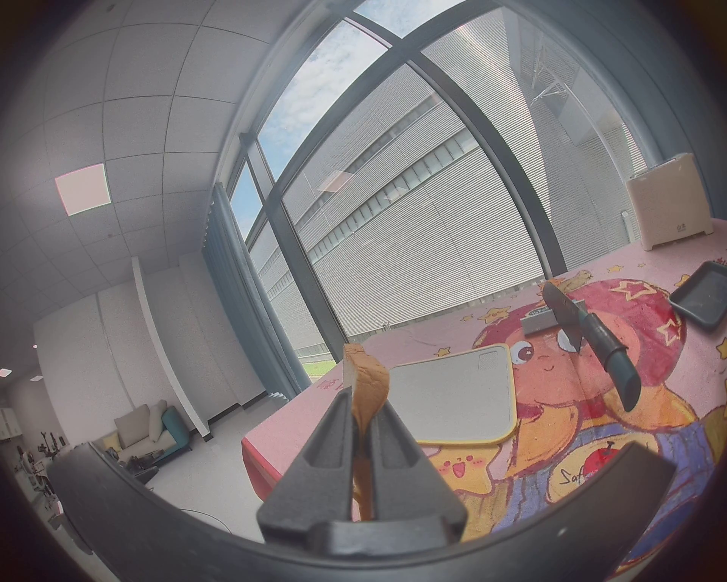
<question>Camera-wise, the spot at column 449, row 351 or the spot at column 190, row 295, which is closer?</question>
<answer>the spot at column 449, row 351</answer>
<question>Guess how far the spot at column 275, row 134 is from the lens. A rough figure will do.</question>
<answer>around 1.3 m</answer>
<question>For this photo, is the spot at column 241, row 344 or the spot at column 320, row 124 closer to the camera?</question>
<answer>the spot at column 320, row 124</answer>
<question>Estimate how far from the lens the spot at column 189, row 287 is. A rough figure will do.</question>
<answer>around 2.3 m</answer>
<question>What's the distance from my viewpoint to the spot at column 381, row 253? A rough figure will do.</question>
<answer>around 1.1 m</answer>
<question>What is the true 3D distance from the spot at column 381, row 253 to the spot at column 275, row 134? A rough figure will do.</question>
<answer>around 1.4 m</answer>
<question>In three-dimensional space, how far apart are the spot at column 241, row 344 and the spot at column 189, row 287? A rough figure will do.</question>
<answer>around 1.2 m</answer>
